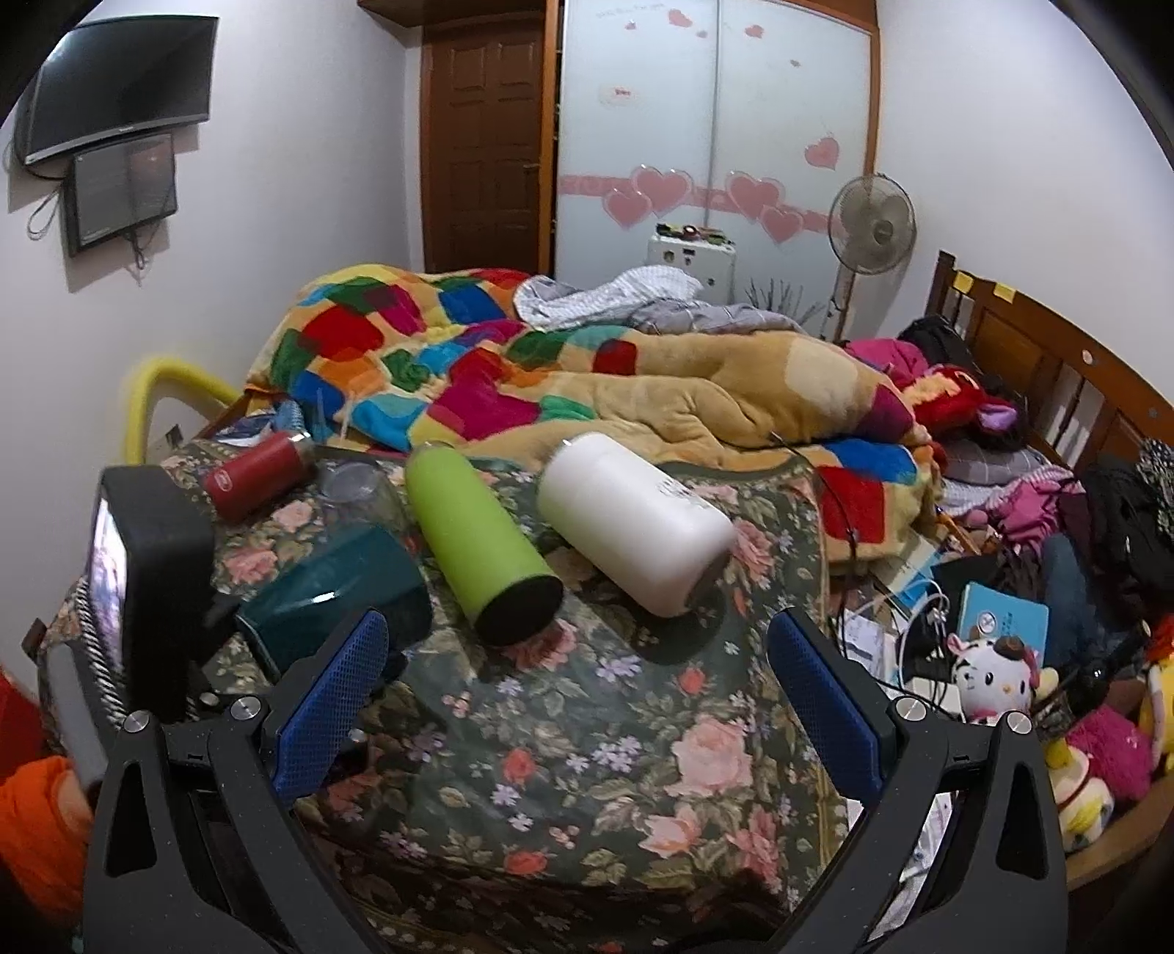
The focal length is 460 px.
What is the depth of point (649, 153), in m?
1.607
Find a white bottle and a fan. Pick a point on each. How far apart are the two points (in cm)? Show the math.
White bottle: at (662, 541), depth ≈ 26.9 cm
Fan: at (870, 220), depth ≈ 117.8 cm
Offset in the image plane ≈ 144.0 cm
Depth offset = 117.8 − 26.9 = 90.9 cm
Total distance = √(offset in the image plane² + depth offset²) = √(144.0² + 90.9²) = 170.3 cm
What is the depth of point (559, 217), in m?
1.854
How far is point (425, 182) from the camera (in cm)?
224.3
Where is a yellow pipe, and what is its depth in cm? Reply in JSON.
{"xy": [218, 392], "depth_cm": 116.4}
